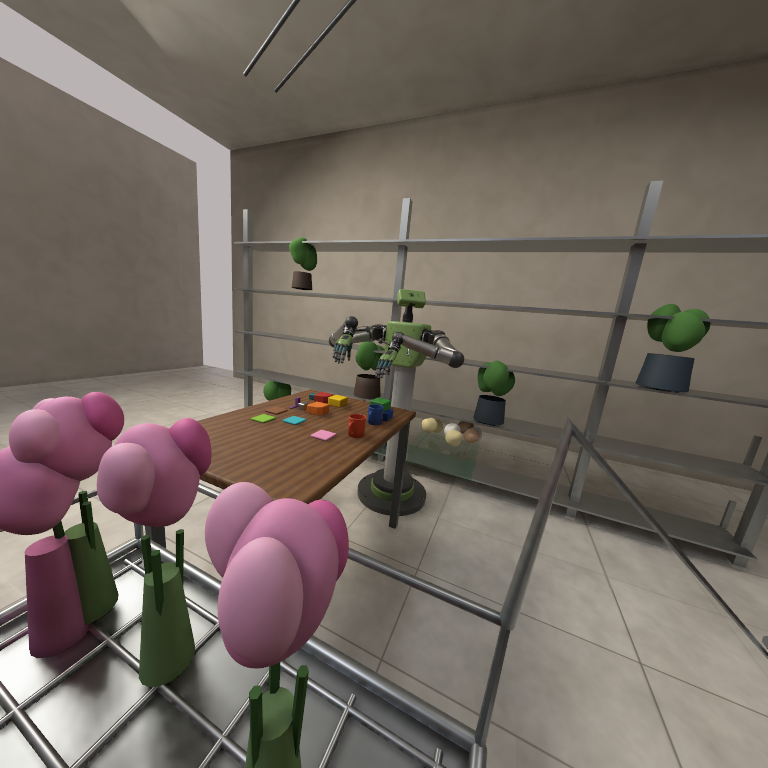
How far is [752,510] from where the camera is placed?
6.040 feet

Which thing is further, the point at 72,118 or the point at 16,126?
the point at 72,118

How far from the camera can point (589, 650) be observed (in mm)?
1293

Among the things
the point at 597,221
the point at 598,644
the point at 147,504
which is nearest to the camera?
the point at 147,504

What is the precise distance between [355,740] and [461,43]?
4.319 m

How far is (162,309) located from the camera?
545.8cm

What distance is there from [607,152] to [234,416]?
423.1 cm

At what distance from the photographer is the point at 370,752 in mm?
493

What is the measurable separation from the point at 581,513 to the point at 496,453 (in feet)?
3.445

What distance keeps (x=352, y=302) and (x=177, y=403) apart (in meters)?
2.752

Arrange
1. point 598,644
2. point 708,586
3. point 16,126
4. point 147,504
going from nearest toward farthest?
point 708,586
point 147,504
point 598,644
point 16,126

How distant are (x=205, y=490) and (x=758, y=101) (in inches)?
194.24

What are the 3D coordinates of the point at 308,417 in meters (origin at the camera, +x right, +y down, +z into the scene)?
(-0.392, 0.174, 1.528)

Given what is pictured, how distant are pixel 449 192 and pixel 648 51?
191.3cm

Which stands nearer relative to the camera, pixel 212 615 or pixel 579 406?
pixel 212 615

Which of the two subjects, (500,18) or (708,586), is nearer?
(708,586)

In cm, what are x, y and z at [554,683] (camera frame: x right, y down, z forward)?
(67.1, 117.9, 115.7)

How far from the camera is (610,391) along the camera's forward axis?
3309mm

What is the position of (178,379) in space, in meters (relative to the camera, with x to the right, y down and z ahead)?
(-3.556, -0.078, 5.087)

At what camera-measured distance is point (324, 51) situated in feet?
9.381

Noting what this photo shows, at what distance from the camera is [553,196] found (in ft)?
10.617

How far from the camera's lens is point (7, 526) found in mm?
503

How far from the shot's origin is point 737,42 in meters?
2.410
